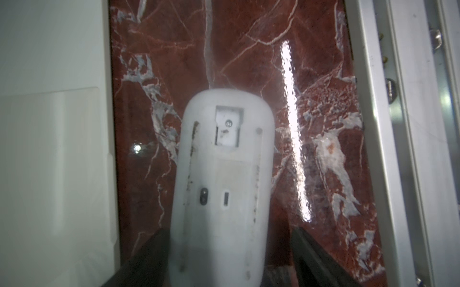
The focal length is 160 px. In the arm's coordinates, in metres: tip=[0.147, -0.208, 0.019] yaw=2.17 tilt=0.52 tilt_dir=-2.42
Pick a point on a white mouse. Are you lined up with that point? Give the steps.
White mouse: pixel (221, 203)
Spot straight below the gripper: (229, 233)
Gap right in the picture ≈ -0.003 m
Gap up in the picture ≈ 0.020 m
Picture right, in the arm's axes = (cos(yaw), sin(yaw)) = (cos(2.17), sin(2.17)) = (-0.564, 0.826)
Picture up, in the arm's axes = (-sin(yaw), cos(yaw)) = (-0.826, -0.564)
Move = gap right × picture right + gap up × picture up = -0.003 × (-0.564, 0.826) + 0.020 × (-0.826, -0.564) = (-0.015, -0.014) m
Target = tip + move = (0.147, -0.208) + (-0.015, -0.014) = (0.132, -0.222) m
Distance to move = √((-0.015)² + (-0.014)²) = 0.021 m
Lined up (within 0.02 m)? 0.021 ≥ 0.02, so no
